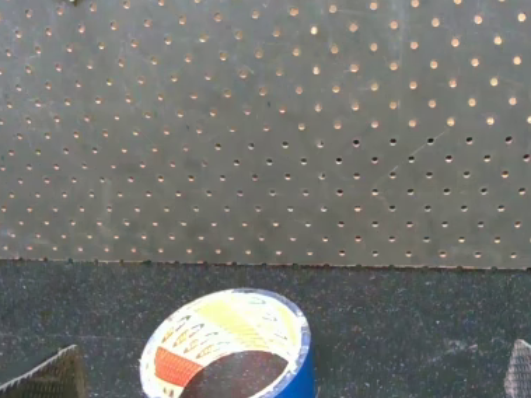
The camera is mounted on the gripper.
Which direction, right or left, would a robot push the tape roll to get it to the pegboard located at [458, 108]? Right.
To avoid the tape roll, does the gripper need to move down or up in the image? Up.
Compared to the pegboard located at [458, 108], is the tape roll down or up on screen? Down.
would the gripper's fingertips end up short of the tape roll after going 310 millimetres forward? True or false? False.
